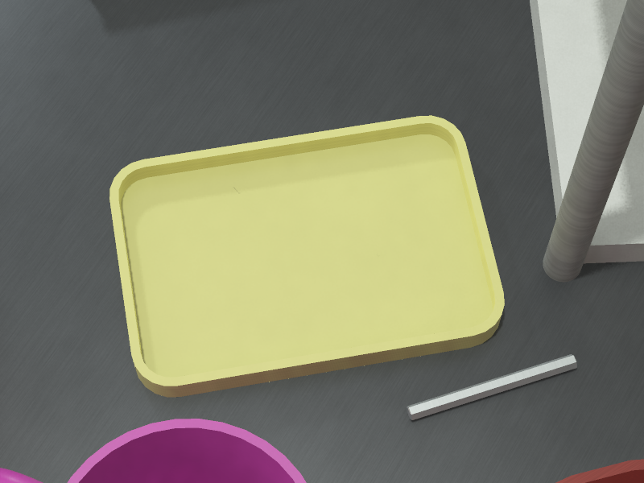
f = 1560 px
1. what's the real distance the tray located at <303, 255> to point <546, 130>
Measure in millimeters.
111mm
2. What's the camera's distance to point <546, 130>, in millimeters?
617mm
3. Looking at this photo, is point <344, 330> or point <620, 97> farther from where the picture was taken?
point <344, 330>
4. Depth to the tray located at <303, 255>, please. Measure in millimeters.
591mm
